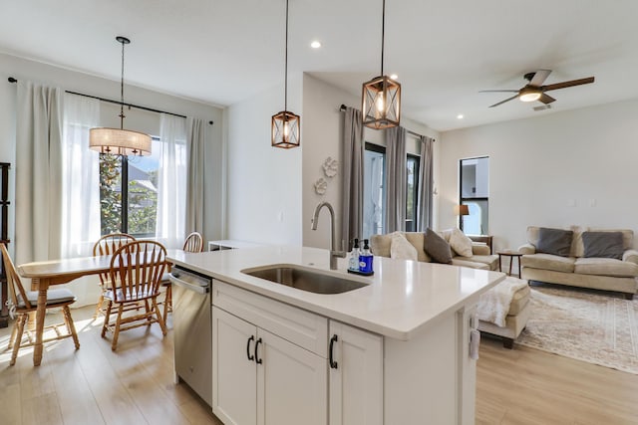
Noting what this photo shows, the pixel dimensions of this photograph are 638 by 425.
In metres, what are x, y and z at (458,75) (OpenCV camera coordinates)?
(1.79, -1.78, 3.95)

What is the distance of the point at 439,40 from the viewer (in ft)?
10.2

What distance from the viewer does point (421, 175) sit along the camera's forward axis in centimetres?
627

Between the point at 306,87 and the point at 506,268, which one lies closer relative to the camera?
the point at 306,87

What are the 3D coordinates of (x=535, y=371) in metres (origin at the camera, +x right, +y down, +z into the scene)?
(1.68, 1.24, 2.37)

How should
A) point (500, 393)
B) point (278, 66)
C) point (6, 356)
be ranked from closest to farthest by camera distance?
point (500, 393), point (6, 356), point (278, 66)

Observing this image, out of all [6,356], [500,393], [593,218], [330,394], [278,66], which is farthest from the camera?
[593,218]

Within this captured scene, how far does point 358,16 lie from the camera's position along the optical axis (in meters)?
2.72

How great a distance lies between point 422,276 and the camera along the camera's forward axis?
1639 millimetres

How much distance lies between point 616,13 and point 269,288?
3.72 meters

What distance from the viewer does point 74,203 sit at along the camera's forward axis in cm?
374

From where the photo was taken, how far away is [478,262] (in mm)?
4621

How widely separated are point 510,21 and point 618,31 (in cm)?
114

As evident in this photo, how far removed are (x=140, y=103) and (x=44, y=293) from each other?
9.49 ft

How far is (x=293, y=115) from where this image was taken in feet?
8.48

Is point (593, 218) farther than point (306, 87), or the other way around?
point (593, 218)

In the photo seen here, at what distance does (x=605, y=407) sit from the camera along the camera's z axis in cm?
196

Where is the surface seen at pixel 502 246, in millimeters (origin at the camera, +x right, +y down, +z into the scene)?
(3706, 683, 6160)

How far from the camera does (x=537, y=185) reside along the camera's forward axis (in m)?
5.73

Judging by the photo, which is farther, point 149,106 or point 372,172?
point 372,172

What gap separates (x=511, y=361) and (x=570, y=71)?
3.62 meters

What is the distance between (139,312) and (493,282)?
3.76 meters

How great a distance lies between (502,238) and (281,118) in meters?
5.54
